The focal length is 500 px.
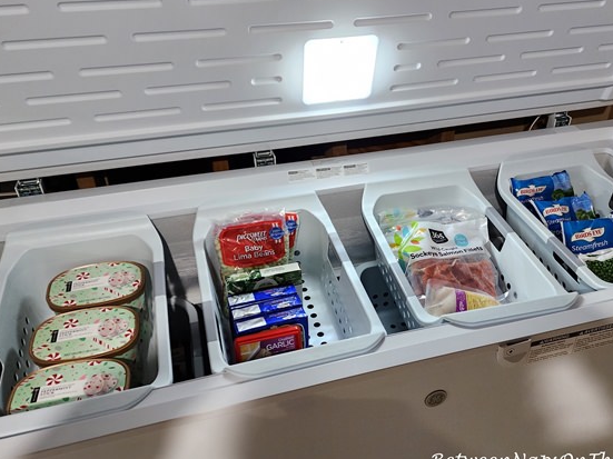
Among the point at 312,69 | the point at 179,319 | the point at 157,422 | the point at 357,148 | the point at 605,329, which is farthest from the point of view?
the point at 357,148

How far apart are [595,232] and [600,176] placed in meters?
0.19

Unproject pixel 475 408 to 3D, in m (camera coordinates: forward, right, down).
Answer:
(0.81, 0.28, 0.30)

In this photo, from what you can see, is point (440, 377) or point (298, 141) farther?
point (298, 141)

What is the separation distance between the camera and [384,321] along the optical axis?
1.10 meters

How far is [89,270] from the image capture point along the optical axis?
93cm

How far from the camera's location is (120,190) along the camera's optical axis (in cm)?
99

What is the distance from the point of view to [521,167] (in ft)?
3.63

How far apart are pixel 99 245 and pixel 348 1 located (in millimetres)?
627

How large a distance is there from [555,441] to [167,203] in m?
0.88

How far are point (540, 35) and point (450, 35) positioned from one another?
20 cm

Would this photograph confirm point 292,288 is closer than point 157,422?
No

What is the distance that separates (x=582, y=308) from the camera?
0.77 metres

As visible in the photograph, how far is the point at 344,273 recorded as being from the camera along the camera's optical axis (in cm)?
90

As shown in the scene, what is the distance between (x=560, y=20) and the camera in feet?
3.13

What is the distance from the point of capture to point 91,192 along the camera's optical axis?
3.23 ft

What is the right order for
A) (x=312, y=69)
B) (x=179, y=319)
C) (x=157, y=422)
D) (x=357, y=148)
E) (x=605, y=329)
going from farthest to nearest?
(x=357, y=148) > (x=179, y=319) > (x=312, y=69) > (x=605, y=329) > (x=157, y=422)

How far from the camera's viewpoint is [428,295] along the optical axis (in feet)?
3.03

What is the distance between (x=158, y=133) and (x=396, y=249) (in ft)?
1.70

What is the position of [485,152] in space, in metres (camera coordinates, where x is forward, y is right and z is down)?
(1.12, 0.41, -0.17)

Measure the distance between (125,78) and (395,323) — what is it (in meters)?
0.72

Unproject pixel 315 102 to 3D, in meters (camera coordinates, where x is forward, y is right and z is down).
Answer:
(0.96, 0.02, -0.24)

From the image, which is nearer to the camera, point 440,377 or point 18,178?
point 440,377
